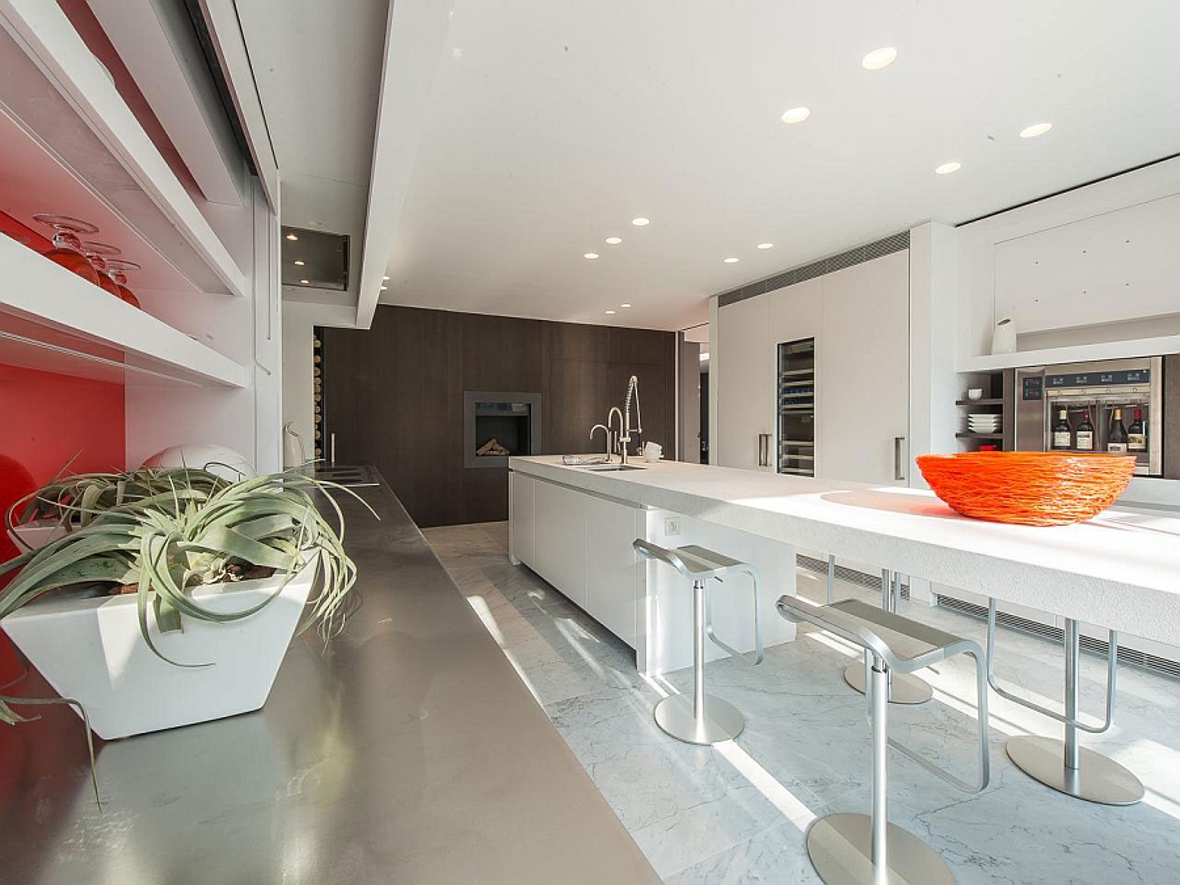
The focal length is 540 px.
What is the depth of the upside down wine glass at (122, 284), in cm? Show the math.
Edge pixels: (108, 261), (140, 309)
Physical size ~ 11.4 cm
Apparent size = sqrt((140 - 108)**2 + (309 - 261)**2) = 58 px
Depth = focal length * physical size / apparent size = 540 * 11.4 / 58 = 106.1 cm
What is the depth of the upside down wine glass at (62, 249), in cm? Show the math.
Edge pixels: (35, 215), (97, 283)
Physical size ~ 13.2 cm
Apparent size = sqrt((97 - 35)**2 + (283 - 215)**2) = 92 px
Depth = focal length * physical size / apparent size = 540 * 13.2 / 92 = 77.5 cm
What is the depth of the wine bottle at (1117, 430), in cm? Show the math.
Edge pixels: (1117, 407), (1117, 452)
Physical size ~ 24.1 cm
Apparent size = 452 - 407 = 45 px
Depth = focal length * physical size / apparent size = 540 * 24.1 / 45 = 289.2 cm
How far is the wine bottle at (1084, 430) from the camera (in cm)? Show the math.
Edge pixels: (1085, 408), (1085, 451)
Physical size ~ 23.7 cm
Apparent size = 451 - 408 = 43 px
Depth = focal length * physical size / apparent size = 540 * 23.7 / 43 = 297.6 cm
